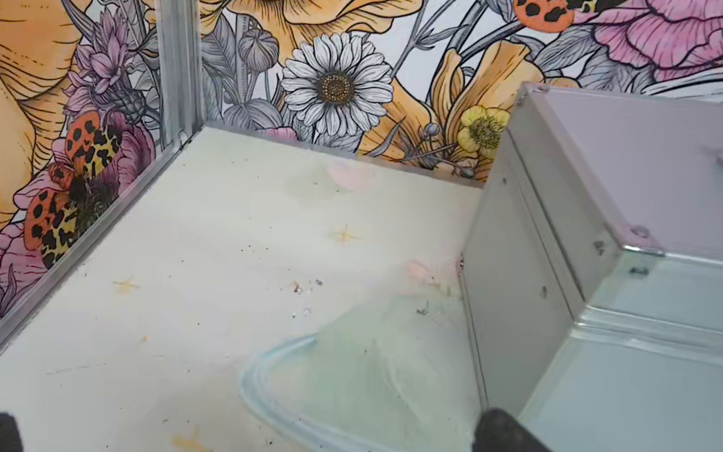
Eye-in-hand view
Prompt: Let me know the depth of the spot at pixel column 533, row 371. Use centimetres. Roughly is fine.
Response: 27 centimetres

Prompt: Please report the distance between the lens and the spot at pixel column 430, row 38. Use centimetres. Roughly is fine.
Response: 49 centimetres

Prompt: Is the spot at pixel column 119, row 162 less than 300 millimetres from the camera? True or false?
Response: false

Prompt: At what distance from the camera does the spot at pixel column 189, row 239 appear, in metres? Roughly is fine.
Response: 0.40 metres

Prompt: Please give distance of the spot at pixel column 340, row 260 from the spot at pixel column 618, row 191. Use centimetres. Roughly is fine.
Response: 22 centimetres

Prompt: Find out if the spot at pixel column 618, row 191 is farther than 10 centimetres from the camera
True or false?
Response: true

